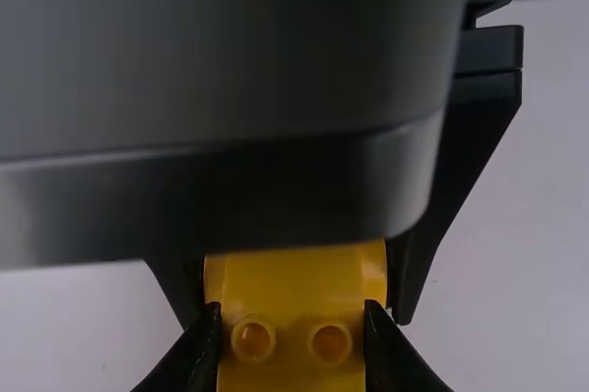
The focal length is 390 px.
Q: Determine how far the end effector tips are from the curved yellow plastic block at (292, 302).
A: My estimate: 0.5 in.
